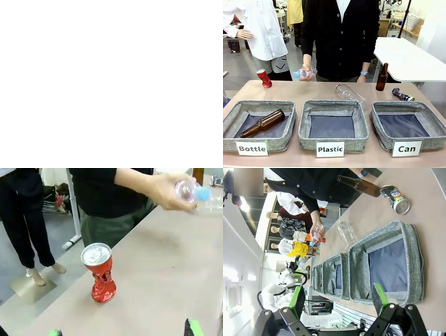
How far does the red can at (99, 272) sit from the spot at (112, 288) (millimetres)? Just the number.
81

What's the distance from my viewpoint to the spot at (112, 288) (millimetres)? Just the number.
438

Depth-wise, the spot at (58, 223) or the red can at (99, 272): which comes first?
red can at (99, 272)

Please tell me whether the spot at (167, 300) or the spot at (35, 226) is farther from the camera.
spot at (35, 226)

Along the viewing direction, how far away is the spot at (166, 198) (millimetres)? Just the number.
503

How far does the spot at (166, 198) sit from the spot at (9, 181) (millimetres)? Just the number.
1005

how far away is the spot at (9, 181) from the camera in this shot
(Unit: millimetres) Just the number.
1150

